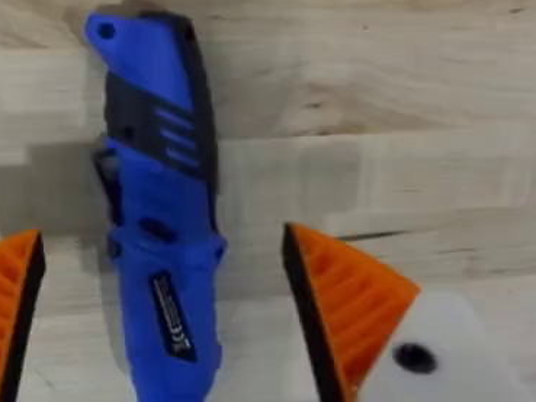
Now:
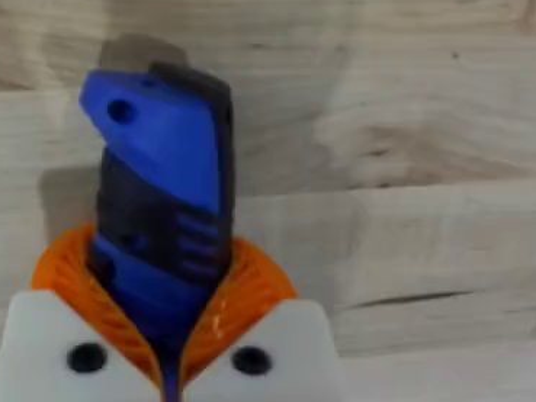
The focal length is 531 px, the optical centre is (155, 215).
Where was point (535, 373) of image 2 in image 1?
[473, 314]
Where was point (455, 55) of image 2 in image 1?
[365, 27]
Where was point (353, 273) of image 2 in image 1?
[307, 211]
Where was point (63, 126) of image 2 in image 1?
[72, 78]
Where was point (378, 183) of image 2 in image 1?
[318, 131]
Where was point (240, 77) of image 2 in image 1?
[205, 41]
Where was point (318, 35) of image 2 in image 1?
[261, 10]
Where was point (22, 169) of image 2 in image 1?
[40, 113]
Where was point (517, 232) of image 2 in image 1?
[436, 177]
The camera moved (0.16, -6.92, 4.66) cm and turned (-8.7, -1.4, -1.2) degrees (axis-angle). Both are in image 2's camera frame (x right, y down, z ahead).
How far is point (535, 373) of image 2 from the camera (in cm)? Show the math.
In image 1: (473, 314)
Lens distortion: small
Corrected for the turn = (473, 314) rotated by (8.7, 1.4, 1.2) degrees = (484, 240)
Disparity in y = 240 - 373 = -133 px
Pixels from centre = 240 - 215 = 25 px
Depth = (focal length × move down - pixels from centre × move ahead) / disparity = (531 × (-6.92) - 25 × 4.66) / (-133) = (-3674.52 - 116.5) / (-133) = -3791.02 / (-133) = 28.5 cm
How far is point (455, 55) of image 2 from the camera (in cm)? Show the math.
In image 1: (365, 27)
Lens distortion: small
Corrected for the turn = (365, 27) rotated by (8.7, 1.4, 1.2) degrees = (401, -67)
Disparity in y = -67 - 55 = -122 px
Pixels from centre = -67 - 215 = -282 px
Depth = (focal length × move down - pixels from centre × move ahead) / disparity = (531 × (-6.92) - (-282) × 4.66) / (-122) = (-3674.52 - (-1314.12)) / (-122) = -2360.4 / (-122) = 19.3 cm
